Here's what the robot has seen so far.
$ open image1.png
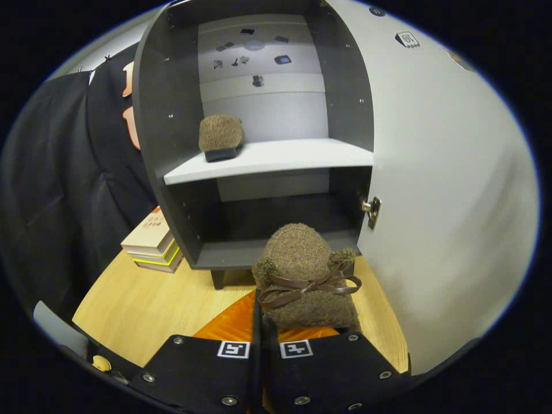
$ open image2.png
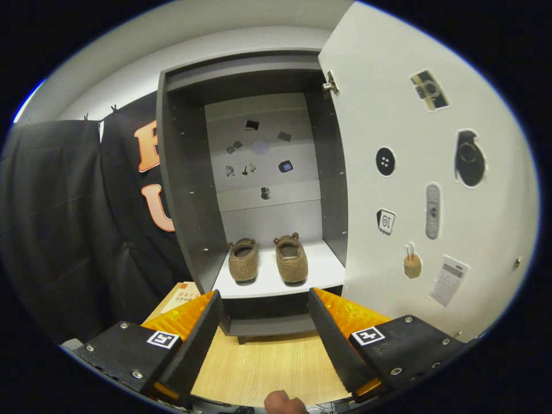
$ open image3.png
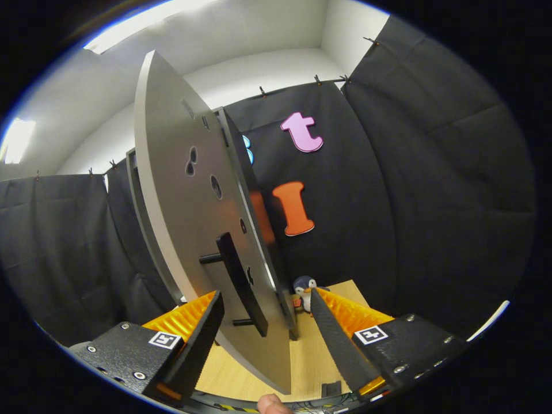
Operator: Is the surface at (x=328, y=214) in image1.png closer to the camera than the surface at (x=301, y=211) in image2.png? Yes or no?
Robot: yes
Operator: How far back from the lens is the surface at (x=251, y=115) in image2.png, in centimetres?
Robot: 56.4 cm
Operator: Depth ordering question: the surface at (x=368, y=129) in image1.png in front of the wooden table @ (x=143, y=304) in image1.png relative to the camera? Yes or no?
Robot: yes
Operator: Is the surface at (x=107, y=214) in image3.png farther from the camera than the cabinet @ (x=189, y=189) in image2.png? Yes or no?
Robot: yes
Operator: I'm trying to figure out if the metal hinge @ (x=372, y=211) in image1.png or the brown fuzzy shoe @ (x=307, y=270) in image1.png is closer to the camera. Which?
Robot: the brown fuzzy shoe
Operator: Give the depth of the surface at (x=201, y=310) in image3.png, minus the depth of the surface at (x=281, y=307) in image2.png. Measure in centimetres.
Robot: -41.3 cm
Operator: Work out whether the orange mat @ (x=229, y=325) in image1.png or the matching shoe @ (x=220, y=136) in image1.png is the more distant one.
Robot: the matching shoe
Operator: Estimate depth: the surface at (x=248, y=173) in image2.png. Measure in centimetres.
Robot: 60.9 cm
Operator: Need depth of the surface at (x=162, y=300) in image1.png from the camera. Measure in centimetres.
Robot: 34.4 cm
